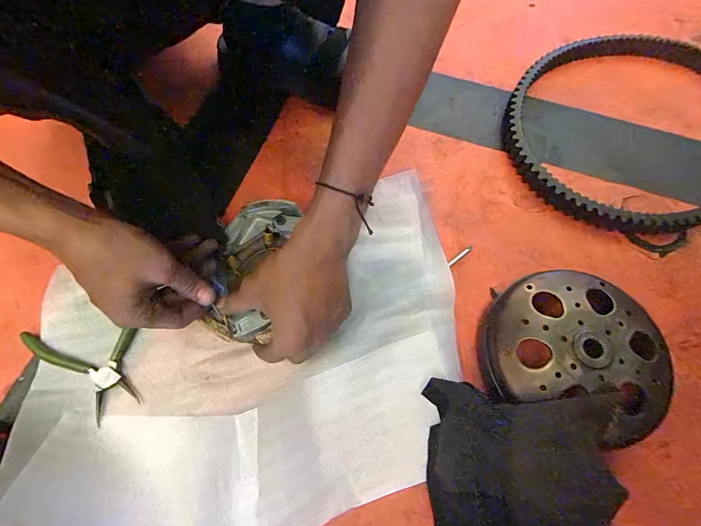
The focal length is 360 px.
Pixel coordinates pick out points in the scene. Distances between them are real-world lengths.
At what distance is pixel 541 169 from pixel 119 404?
0.490 metres

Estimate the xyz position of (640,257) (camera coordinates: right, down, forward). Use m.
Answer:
(0.318, -0.006, 0.392)

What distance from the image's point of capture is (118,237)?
0.256m

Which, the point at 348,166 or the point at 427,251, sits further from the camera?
the point at 427,251

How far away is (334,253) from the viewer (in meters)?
0.270

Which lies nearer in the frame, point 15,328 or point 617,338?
point 617,338

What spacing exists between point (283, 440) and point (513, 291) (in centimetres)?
25.0

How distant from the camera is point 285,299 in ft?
0.867

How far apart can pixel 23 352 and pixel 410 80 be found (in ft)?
1.418

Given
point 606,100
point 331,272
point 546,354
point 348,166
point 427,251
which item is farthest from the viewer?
point 606,100

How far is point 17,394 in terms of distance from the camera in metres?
0.330

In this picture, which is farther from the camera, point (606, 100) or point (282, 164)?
point (606, 100)

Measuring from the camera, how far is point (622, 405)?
0.291 meters

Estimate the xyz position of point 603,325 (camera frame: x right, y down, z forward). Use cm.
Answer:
(22.0, 5.4, 31.1)

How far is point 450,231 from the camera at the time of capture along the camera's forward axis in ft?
1.334

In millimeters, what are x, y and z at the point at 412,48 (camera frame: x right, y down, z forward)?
(39, -137, 229)

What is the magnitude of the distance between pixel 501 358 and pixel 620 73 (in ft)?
1.693

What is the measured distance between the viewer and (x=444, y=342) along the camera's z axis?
1.085 feet

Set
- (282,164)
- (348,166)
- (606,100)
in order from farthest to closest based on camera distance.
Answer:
(606,100) > (282,164) > (348,166)

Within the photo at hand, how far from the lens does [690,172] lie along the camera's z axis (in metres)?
0.500

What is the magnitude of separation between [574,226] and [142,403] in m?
0.486

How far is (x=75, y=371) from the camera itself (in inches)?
13.17

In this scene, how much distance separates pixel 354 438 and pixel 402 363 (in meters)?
0.077
